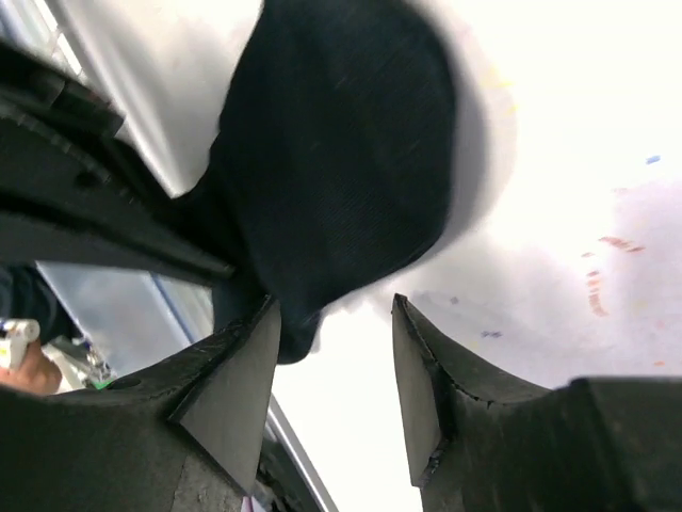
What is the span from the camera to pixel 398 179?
0.124 m

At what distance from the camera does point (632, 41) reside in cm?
8.1

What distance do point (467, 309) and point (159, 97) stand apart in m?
0.171

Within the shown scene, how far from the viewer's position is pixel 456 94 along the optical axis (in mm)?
108

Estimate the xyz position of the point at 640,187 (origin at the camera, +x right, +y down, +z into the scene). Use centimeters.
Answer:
(6.4, -1.5, 9.1)

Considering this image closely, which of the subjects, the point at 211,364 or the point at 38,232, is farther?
the point at 38,232

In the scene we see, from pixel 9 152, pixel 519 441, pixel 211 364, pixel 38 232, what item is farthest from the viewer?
pixel 38 232

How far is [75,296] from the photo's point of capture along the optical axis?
577 mm

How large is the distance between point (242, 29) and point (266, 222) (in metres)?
0.073

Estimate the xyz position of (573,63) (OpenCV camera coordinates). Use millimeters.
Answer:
(48, -41, 88)

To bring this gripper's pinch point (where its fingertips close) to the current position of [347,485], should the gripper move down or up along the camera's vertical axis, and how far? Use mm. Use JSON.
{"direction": "down", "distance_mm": 140}

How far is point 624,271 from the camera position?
102 mm

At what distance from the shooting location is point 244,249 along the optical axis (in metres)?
0.195

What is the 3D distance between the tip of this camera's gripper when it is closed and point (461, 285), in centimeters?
4.4

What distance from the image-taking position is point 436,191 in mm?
119

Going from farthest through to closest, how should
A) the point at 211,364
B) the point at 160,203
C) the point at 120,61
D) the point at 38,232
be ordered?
the point at 120,61 > the point at 160,203 > the point at 38,232 > the point at 211,364

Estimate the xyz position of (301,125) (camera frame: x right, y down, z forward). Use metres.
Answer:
(-0.016, -0.043, 0.139)

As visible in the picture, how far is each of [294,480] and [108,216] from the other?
0.893 ft

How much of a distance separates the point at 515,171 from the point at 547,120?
1.5 centimetres

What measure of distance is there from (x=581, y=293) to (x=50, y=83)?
183mm

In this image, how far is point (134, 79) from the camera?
206mm

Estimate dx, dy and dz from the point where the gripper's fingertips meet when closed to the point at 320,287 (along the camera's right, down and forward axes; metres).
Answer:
(-0.007, -0.005, 0.024)

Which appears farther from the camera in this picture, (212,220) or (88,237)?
(212,220)

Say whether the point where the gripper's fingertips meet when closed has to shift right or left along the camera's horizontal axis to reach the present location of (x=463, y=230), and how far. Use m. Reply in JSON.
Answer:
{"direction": "right", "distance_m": 0.040}

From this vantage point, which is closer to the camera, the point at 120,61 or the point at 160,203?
the point at 160,203

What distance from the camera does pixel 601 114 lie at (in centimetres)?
9.0
